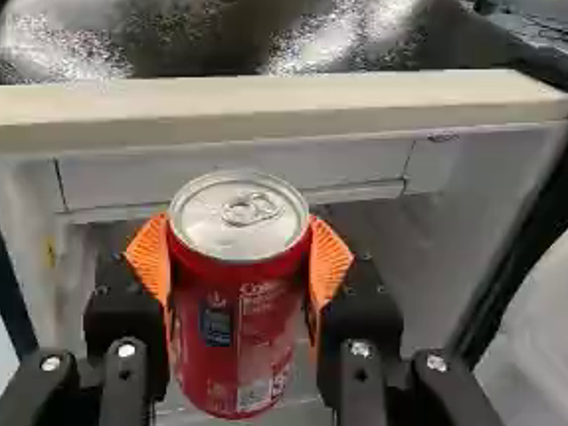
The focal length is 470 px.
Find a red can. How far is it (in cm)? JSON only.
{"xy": [236, 220], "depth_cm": 18.0}
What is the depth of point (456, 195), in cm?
48.1
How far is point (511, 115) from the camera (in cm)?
34.3
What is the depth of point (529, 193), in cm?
39.8
